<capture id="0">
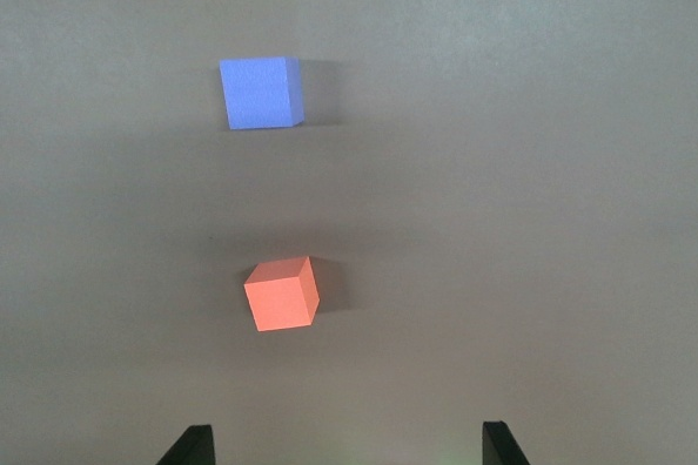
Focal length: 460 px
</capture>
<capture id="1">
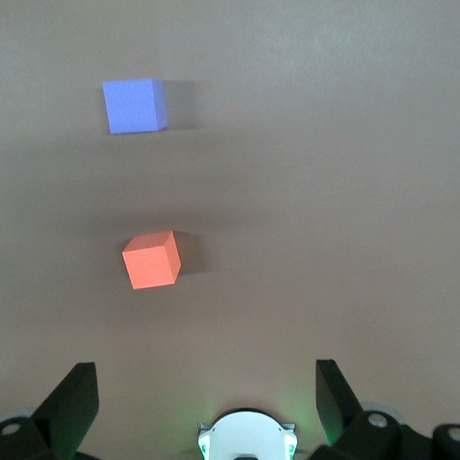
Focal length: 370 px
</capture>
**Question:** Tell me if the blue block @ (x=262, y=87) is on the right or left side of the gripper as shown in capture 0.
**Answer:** Left

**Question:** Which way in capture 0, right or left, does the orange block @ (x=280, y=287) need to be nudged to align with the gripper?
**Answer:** Right

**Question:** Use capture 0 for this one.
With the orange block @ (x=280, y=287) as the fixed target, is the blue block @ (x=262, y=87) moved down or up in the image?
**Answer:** Down

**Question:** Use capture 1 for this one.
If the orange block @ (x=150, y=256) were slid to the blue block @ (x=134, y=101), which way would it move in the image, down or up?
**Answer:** Up

